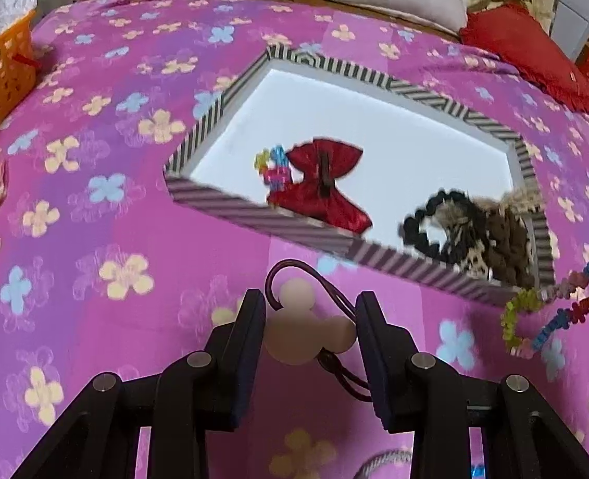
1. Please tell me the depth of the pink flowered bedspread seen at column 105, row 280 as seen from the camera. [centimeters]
About 20.7cm.
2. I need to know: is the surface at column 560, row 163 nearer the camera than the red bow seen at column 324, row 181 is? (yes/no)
No
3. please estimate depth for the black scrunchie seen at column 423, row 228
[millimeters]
Roughly 261mm from the viewpoint.
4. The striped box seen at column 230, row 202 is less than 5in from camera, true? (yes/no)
No
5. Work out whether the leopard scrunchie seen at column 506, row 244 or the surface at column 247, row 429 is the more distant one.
The leopard scrunchie seen at column 506, row 244, by depth.
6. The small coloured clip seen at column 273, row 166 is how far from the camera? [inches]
Approximately 10.3in.
